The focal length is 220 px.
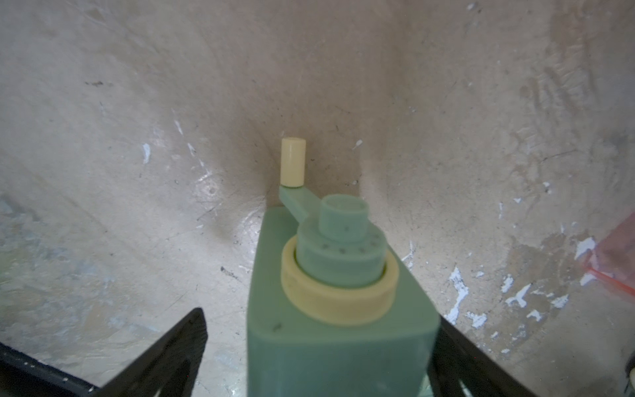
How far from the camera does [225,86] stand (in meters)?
0.101

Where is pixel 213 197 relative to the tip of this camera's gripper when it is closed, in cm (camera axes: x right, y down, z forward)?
(-5.3, -4.9, 2.1)

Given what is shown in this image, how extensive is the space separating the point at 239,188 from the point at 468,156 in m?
0.131

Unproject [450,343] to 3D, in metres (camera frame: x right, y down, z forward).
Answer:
(0.046, 0.047, 0.075)

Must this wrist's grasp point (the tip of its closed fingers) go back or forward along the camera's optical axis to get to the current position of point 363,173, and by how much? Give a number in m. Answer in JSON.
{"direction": "forward", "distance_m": 0.028}

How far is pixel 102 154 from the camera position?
10.3cm

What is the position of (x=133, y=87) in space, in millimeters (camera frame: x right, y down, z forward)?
(-79, -44, 96)

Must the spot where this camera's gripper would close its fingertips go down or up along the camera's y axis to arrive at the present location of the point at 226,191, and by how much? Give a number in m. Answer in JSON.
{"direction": "up", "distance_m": 0.052}

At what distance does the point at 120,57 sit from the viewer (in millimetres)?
92

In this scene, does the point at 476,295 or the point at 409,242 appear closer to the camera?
the point at 409,242

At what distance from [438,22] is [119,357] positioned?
0.254 m

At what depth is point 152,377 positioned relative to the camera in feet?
0.212

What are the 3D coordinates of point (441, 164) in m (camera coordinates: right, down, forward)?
(0.073, -0.016, 0.128)

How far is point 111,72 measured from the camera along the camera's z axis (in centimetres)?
9.4

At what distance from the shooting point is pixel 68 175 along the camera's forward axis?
0.104m

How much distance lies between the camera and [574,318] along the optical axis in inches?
7.62

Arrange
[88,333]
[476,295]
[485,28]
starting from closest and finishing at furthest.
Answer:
[485,28] → [88,333] → [476,295]

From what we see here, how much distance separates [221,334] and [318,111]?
0.476ft

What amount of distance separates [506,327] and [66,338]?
31.3 centimetres

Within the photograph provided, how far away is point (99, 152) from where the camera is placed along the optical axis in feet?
0.336

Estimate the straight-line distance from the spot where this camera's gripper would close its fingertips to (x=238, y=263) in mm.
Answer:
59

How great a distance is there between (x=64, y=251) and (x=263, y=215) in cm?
10.3

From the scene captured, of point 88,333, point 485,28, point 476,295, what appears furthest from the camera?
point 476,295

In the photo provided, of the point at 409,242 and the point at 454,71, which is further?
the point at 409,242

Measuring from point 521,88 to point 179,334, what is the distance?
0.193 m

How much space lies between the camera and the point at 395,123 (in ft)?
0.384
